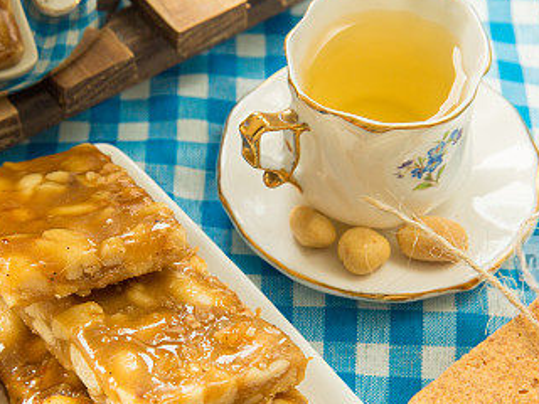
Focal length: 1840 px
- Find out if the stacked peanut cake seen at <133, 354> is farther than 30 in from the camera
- No
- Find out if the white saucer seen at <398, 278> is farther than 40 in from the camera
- No
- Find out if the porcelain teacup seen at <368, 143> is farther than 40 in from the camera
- No
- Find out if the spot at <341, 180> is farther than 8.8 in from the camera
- Yes
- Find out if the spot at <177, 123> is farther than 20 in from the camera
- Yes
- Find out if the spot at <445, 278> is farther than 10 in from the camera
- Yes
